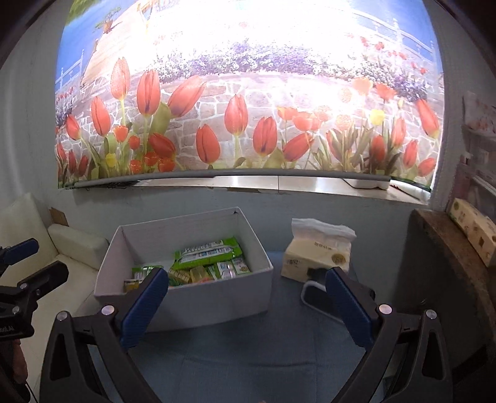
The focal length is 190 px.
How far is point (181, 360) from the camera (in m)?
0.23
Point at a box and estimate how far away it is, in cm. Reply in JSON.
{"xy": [192, 305], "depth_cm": 25.9}
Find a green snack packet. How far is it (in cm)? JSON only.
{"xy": [224, 249], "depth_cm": 41.4}
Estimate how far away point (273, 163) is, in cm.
46.6
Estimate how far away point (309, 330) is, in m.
0.28
